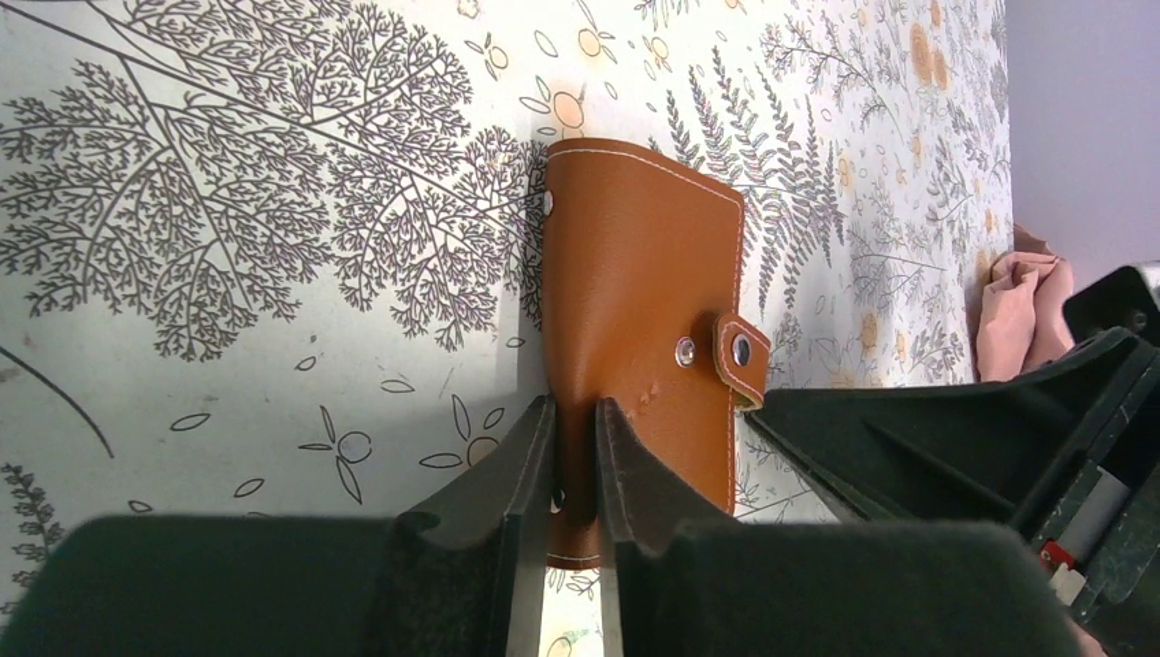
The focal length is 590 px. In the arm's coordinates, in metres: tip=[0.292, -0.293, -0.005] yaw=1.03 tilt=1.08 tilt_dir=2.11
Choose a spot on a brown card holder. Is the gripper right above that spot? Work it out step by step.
Brown card holder: pixel (650, 342)
Going straight down, the gripper lands at: (552, 405)
Offset right in the image: about 0.021 m
Offset up in the image: about 0.017 m
Image right, in the arm's axes = (cos(yaw), sin(yaw)) = (cos(1.03), sin(1.03)) = (0.515, 0.857)
Image up, in the arm's axes = (-sin(yaw), cos(yaw)) = (-0.857, 0.515)
Move = offset right * image right + offset up * image up = 0.021 * (0.515, 0.857) + 0.017 * (-0.857, 0.515) = (-0.004, 0.027) m
Target = tip + move = (0.292, -0.293) + (-0.004, 0.027) = (0.288, -0.266) m
Length of the move = sqrt((-0.004)^2 + 0.027^2) = 0.027 m
Lined up (within 0.02 m)? 0.027 >= 0.02, so no
